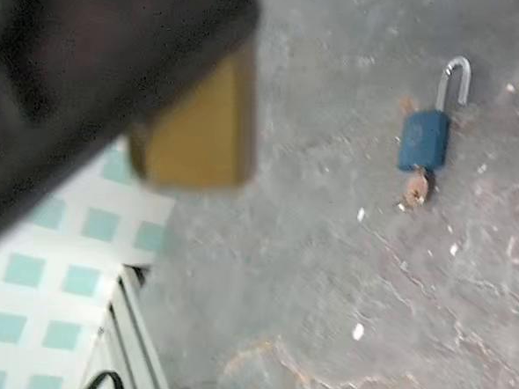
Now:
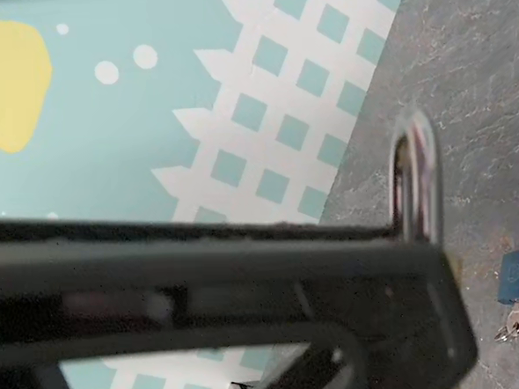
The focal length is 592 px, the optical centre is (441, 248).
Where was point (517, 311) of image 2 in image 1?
[417, 178]
